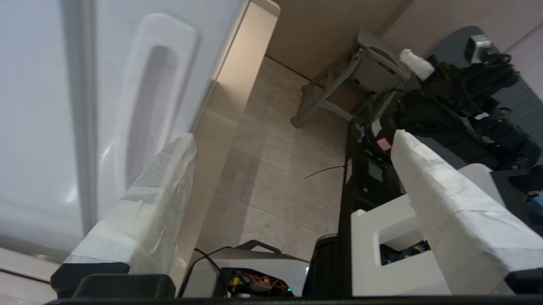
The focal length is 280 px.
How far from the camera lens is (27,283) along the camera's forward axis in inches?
9.89

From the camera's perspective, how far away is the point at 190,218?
15.16 inches

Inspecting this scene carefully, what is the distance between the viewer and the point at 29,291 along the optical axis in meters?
0.249

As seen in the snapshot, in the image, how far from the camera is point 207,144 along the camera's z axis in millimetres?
472

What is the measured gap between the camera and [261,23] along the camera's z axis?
840 millimetres

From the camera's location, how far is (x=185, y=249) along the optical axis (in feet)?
1.173

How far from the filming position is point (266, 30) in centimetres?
82.9

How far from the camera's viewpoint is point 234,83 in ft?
2.001

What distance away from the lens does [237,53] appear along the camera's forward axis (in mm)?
687
